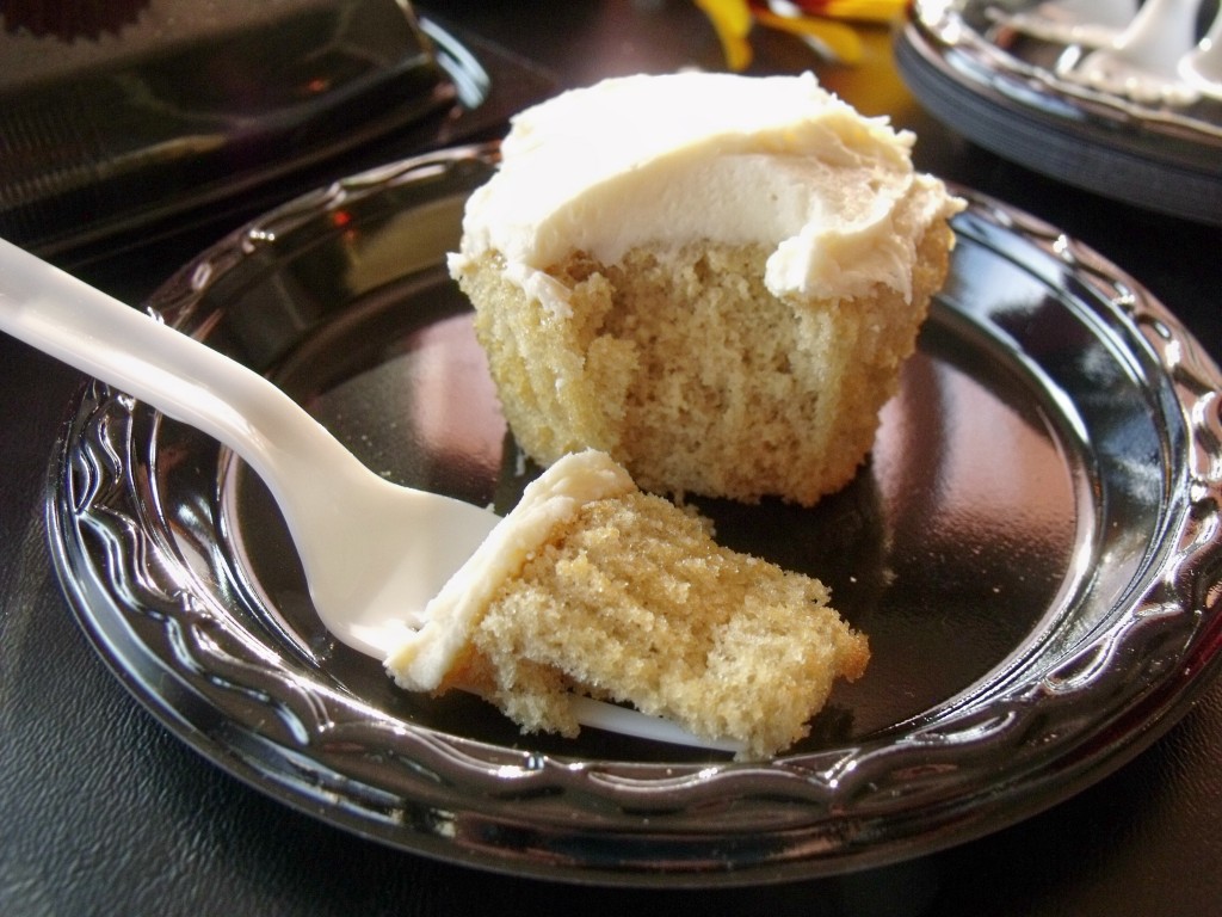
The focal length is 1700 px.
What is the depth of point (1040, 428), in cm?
26.0
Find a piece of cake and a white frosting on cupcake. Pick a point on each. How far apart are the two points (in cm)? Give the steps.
Piece of cake: pixel (703, 278), depth ≈ 23.3 cm
White frosting on cupcake: pixel (707, 183), depth ≈ 22.8 cm
Offset across the image ≈ 1.2 cm
Depth offset = 23.3 − 22.8 = 0.5 cm
Straight-line distance = √(offset across the image² + depth offset²) = √(1.2² + 0.5²) = 1.3 cm
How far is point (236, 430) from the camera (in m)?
0.23
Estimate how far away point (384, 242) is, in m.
0.28
